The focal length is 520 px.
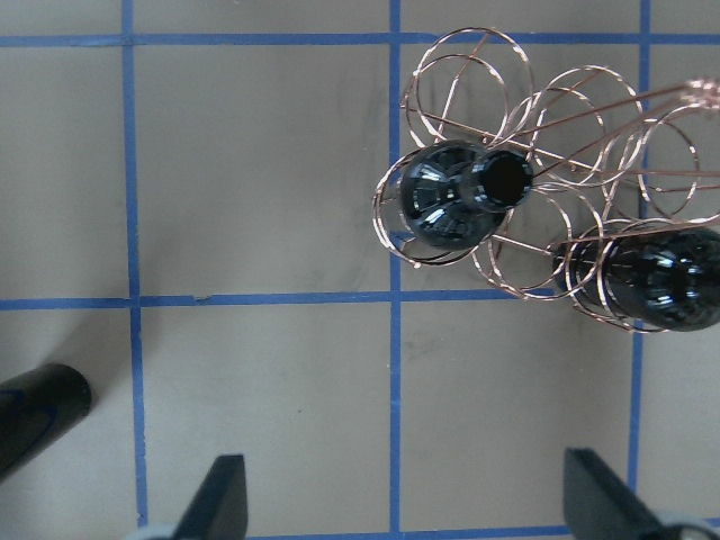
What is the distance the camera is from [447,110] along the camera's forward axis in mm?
482

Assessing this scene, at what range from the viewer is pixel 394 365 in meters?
0.498

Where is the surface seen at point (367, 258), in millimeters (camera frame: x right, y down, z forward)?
(1, -8, 490)

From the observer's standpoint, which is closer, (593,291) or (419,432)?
(593,291)

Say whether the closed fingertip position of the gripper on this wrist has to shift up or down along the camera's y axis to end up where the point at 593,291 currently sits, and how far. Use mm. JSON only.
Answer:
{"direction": "up", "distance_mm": 40}

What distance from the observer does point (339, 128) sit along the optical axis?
0.480 meters

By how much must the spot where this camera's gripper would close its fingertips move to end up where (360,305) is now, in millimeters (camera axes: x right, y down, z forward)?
(-17, -23, 334)

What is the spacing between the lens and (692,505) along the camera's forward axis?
1.710ft

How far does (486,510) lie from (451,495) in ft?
0.126

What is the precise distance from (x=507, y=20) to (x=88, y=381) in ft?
1.697

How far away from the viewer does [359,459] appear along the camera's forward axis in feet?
1.654

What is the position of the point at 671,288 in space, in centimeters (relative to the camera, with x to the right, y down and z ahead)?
(19.2, 1.4, 32.8)

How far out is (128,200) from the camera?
18.83 inches

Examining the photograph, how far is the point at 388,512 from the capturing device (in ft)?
1.670

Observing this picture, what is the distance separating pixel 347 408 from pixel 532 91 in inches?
13.44

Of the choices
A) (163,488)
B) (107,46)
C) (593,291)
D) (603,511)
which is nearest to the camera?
(603,511)

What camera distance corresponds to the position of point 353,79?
1.566ft

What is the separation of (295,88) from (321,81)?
24 millimetres

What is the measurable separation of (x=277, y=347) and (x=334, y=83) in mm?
251

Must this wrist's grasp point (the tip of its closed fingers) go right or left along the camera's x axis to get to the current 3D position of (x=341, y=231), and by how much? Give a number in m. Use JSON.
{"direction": "left", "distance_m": 0.035}

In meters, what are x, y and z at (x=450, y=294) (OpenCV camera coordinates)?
(0.080, 0.026, 0.495)

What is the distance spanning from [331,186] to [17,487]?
0.417 m

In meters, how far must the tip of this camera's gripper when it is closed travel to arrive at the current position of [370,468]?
0.371

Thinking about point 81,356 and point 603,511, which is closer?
point 603,511

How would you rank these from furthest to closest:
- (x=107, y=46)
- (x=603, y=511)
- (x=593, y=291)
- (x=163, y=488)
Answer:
(x=163, y=488) > (x=107, y=46) > (x=593, y=291) > (x=603, y=511)

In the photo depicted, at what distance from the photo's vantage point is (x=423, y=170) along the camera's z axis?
1.055 feet
